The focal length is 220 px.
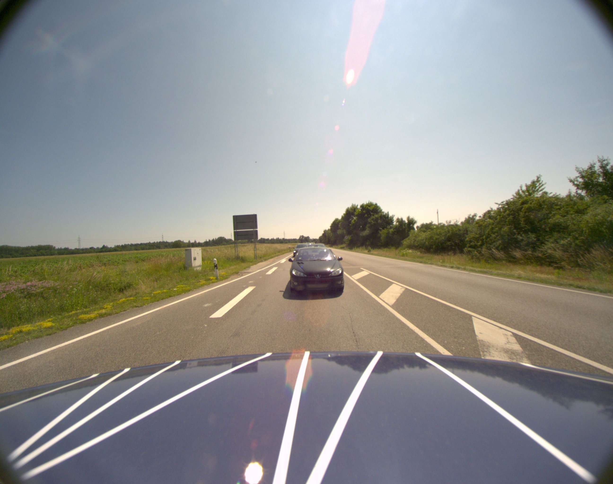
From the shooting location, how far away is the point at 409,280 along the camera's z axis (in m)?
8.73

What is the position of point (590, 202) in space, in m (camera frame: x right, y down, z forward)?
(16.49, -2.44, 12.54)

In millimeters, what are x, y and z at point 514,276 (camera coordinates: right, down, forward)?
(8957, 1382, 9334)

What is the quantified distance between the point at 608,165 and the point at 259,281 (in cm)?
2173

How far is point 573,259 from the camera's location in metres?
10.0

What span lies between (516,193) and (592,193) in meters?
8.57

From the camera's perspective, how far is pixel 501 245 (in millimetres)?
13448

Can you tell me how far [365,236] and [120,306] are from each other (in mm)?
41841

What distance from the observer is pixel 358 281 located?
8.85 metres

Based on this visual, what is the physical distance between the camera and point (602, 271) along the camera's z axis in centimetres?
871

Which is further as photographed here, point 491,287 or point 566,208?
point 566,208

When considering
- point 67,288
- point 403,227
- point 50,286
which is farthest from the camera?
point 403,227

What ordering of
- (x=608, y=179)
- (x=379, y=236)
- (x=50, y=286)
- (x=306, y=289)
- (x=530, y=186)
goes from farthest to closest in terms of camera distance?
1. (x=379, y=236)
2. (x=530, y=186)
3. (x=608, y=179)
4. (x=50, y=286)
5. (x=306, y=289)

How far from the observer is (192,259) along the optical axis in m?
12.4

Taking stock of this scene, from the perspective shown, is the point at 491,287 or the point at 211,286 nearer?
the point at 491,287

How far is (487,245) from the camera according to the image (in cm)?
1392

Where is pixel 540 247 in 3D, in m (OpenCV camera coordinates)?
(12.64, 0.16, 11.71)

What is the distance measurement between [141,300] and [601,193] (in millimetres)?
24099

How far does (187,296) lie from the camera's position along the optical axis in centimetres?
736

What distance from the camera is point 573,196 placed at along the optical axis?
42.7ft

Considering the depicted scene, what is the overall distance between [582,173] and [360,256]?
16127mm

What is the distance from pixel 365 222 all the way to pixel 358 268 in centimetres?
3464

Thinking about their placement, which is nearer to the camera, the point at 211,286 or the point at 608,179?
the point at 211,286
